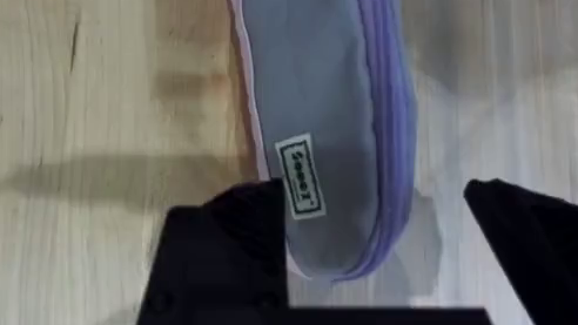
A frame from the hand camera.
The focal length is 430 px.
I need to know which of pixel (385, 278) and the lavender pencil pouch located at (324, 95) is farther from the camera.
pixel (385, 278)

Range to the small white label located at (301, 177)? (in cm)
about 20.8 centimetres

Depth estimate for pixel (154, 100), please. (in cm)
about 25.3 centimetres

